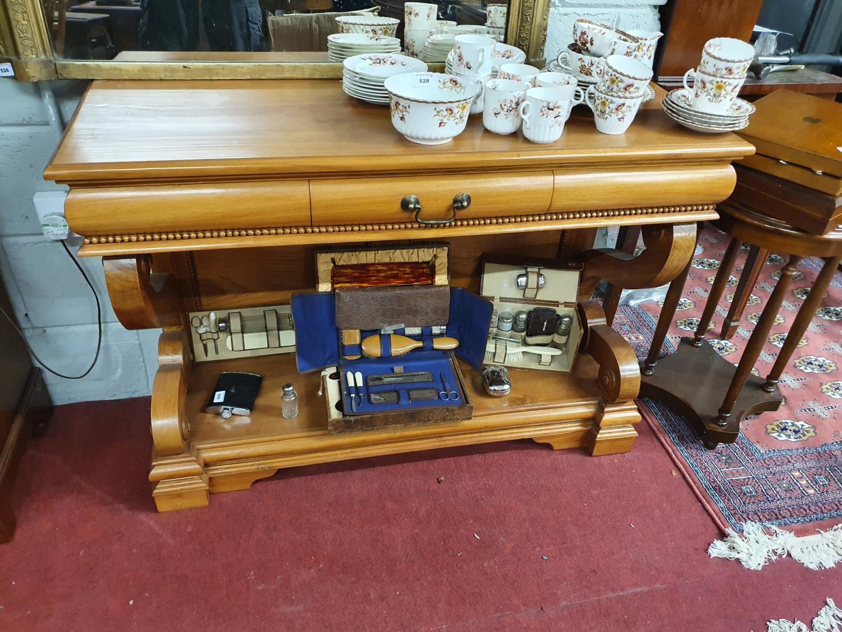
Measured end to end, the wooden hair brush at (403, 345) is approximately 0.18 m.
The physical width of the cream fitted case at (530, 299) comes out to 0.18 m.
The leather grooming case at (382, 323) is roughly 0.34 m across.
